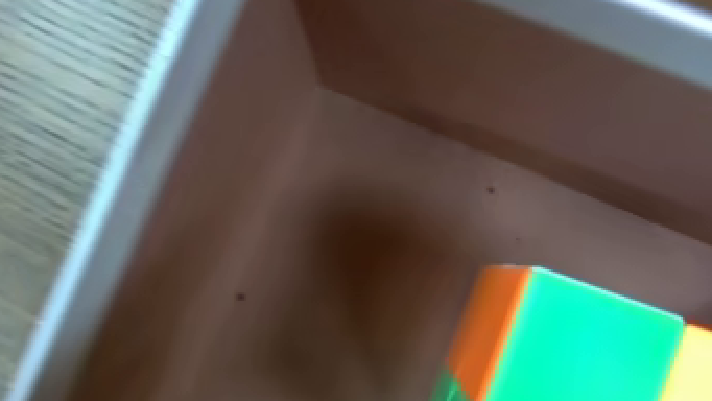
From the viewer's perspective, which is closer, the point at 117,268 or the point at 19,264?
the point at 117,268

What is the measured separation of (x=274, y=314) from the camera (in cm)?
16.0

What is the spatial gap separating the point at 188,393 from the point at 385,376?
0.155 ft

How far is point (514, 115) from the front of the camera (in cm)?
12.9

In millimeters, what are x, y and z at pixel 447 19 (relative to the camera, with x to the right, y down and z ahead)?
(13, -25, 99)

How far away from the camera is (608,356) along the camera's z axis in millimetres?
107

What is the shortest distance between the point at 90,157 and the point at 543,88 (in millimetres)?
112

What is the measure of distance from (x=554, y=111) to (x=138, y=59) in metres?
0.103

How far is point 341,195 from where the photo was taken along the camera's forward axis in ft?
0.531

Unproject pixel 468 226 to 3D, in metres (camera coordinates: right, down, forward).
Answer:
(0.025, 0.006, 0.161)

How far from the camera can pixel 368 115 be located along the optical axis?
16.3 cm

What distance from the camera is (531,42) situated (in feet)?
0.317

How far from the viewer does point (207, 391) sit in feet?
0.520

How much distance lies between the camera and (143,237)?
93 millimetres

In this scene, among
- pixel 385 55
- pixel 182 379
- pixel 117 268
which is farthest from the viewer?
pixel 182 379

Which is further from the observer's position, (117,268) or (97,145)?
(97,145)

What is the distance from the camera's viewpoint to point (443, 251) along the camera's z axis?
0.160 metres

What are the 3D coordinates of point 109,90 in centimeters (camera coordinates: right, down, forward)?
(-6.3, -2.8, 16.8)

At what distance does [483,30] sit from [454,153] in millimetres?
65

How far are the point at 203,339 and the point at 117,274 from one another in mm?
74

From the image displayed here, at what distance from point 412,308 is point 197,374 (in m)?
0.054

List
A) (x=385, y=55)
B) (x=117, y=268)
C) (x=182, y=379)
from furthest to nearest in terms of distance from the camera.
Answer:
(x=182, y=379) → (x=385, y=55) → (x=117, y=268)

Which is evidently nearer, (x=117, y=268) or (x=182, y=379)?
(x=117, y=268)
